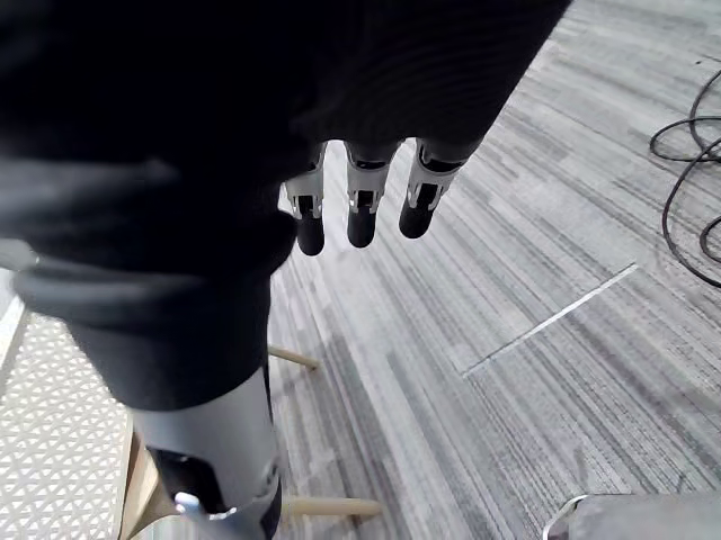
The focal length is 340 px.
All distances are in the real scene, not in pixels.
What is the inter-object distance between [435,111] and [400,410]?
2.233 ft

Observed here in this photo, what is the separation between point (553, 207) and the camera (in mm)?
621

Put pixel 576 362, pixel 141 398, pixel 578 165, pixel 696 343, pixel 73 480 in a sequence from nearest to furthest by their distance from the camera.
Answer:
pixel 141 398
pixel 73 480
pixel 696 343
pixel 576 362
pixel 578 165

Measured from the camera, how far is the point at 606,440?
18.05 inches

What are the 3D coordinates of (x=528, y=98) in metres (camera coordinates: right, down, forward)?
(0.387, -0.405, 0.742)

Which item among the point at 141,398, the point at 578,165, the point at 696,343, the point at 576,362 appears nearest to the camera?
the point at 141,398

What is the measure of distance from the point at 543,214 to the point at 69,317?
2.342 feet

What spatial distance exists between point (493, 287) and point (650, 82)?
0.438m

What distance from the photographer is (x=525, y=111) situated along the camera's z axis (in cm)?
73.5

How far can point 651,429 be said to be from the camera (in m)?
0.433

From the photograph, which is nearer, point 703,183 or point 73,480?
point 73,480

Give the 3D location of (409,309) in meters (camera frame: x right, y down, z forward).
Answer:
(0.130, 0.059, 0.762)

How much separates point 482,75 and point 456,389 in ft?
2.045

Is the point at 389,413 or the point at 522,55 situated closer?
the point at 522,55

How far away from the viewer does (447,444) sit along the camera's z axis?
59.6cm

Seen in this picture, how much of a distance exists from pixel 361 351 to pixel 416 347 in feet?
0.510

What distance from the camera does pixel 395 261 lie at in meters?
0.842

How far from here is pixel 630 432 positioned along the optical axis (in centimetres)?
44.6

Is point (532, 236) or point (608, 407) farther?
point (532, 236)

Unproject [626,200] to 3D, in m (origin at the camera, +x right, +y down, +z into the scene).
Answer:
(0.441, -0.133, 0.543)

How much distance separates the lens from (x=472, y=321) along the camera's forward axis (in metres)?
0.648

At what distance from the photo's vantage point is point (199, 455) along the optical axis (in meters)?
0.066

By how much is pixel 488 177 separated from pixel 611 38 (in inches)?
13.24
